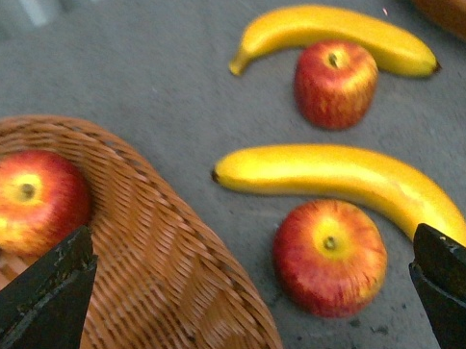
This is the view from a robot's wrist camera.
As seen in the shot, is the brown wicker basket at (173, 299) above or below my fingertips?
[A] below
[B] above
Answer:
A
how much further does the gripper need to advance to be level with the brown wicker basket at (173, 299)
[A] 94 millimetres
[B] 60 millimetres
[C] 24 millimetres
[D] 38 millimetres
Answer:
A
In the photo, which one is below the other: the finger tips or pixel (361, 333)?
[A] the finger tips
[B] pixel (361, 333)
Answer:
B
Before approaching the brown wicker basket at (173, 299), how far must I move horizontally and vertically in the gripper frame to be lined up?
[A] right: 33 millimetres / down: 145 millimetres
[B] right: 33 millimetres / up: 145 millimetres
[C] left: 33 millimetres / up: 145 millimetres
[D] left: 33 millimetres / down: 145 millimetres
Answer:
D
